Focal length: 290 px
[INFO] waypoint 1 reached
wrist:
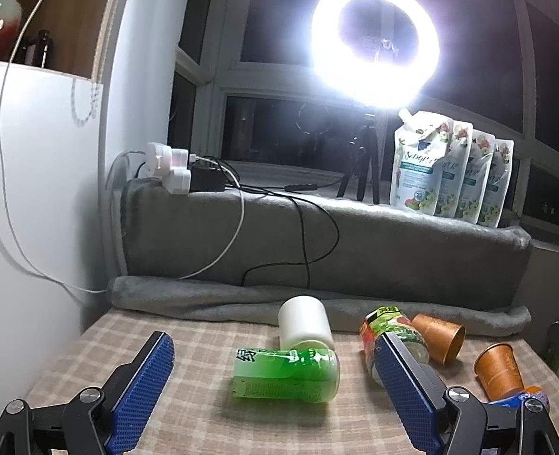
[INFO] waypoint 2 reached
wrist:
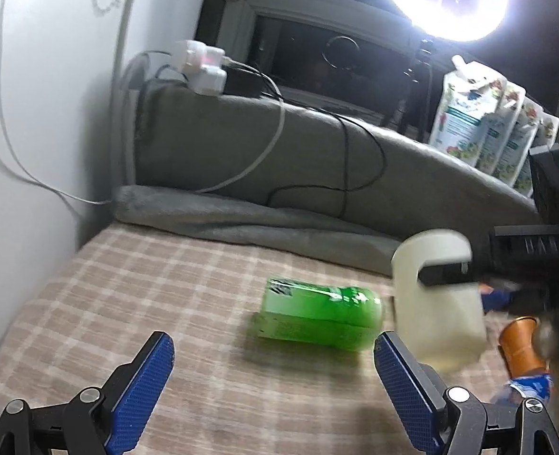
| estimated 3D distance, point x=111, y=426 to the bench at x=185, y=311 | 0.235 m |
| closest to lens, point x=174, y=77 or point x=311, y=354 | point x=311, y=354 |
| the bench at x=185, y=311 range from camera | 0.282 m |
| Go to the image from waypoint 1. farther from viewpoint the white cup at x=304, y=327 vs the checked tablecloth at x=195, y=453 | the white cup |
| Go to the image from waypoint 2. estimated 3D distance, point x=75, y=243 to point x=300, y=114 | 0.381 m |
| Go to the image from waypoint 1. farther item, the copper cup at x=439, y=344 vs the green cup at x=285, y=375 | the copper cup |
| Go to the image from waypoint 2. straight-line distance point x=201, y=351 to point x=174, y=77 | 0.386 m |
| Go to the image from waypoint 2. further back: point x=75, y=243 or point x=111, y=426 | point x=75, y=243 |
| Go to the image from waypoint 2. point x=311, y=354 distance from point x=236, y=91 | 0.347 m |
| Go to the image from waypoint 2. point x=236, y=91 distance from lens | 0.377 m |
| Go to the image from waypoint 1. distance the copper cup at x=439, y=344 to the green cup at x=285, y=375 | 0.245 m |
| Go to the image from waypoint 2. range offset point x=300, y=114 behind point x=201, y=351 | 0.139 m |
